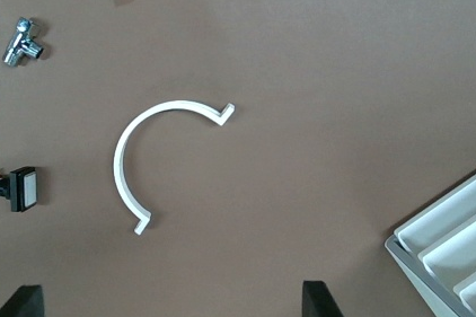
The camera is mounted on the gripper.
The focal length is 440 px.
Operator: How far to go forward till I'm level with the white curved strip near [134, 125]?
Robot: approx. 37.2 centimetres
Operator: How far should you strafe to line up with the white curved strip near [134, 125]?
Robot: left by 7.3 centimetres
